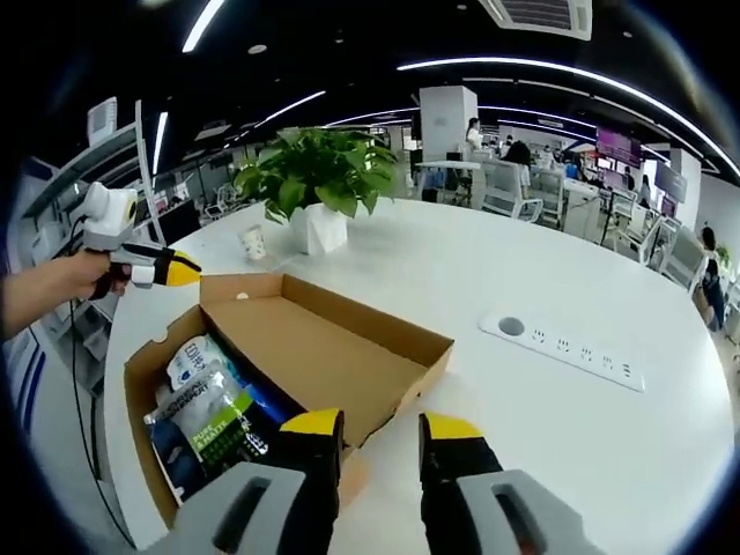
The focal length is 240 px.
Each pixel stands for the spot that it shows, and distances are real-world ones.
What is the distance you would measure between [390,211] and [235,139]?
6.467 meters

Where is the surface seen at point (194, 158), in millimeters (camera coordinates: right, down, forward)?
(-4527, -3427, 3933)

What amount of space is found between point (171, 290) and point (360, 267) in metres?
0.562

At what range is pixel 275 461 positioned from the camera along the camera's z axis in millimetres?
62

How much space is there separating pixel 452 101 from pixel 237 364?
540.4 cm

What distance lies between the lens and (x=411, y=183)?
4.523 meters

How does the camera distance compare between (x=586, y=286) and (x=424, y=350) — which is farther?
(x=586, y=286)

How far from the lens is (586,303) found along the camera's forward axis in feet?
1.102

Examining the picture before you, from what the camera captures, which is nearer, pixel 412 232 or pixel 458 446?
pixel 458 446

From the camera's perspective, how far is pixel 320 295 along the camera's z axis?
0.340m

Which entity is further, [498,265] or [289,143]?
[498,265]

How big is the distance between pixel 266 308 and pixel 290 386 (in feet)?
0.594

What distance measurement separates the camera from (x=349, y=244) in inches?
23.72

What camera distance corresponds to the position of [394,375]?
23.8 centimetres

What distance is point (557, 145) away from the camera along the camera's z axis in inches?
157.35

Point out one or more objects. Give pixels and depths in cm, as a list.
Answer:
- pouch (214, 411): 16.2 cm

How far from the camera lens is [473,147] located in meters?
3.997

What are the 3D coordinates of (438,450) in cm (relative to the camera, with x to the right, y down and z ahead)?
(2.1, 5.4, 7.3)
